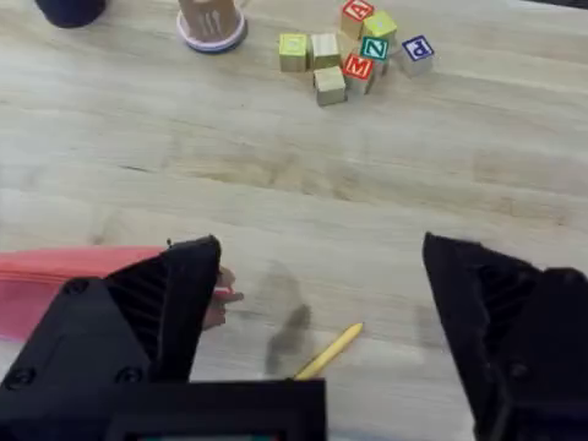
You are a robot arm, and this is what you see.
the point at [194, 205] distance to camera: 19 in
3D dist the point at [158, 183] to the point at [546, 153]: 17 in
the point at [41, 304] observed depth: 15 in
